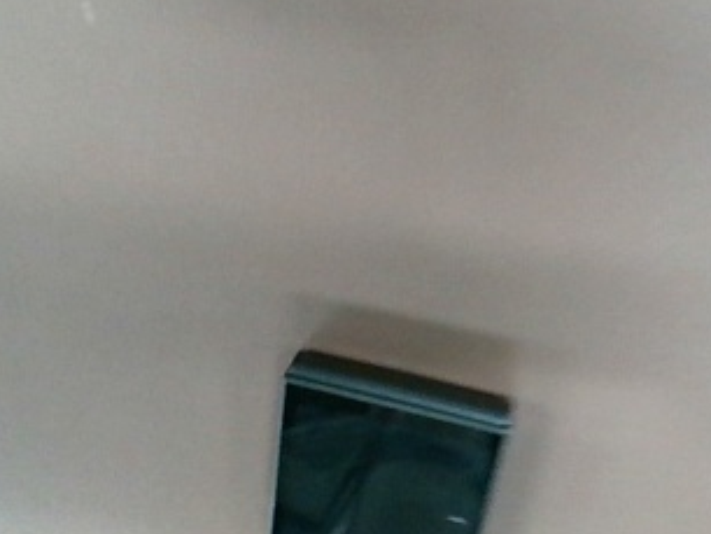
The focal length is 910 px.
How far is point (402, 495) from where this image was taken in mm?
290

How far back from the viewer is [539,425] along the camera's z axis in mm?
282

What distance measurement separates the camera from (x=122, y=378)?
1.033ft

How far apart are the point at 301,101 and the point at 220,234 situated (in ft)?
0.166

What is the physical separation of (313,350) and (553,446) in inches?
3.28

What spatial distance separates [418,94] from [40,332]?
0.156m

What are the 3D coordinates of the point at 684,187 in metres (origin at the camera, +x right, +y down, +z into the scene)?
(0.090, -0.022, 0.241)

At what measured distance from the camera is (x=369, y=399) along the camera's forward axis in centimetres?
27.8

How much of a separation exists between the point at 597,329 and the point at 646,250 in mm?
29

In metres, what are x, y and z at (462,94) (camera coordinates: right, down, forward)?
(0.030, -0.047, 0.248)

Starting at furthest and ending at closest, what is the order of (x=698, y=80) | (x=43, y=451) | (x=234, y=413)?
(x=43, y=451) > (x=234, y=413) > (x=698, y=80)

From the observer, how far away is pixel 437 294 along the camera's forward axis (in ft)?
0.897

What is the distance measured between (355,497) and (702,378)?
11.8 cm

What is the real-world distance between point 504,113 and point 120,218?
12.4cm

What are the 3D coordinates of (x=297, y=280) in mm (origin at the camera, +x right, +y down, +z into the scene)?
(-18, 5, 283)

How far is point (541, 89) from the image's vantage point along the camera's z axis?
9.51 inches

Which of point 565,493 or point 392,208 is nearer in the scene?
point 392,208

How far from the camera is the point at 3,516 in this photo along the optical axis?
35.5cm

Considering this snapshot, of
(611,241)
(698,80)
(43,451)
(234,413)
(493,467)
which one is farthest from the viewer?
(43,451)

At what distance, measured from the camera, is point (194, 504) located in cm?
32.9

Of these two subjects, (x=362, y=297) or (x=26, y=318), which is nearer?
(x=362, y=297)

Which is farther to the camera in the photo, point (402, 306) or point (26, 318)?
point (26, 318)

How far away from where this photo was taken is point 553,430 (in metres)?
0.281
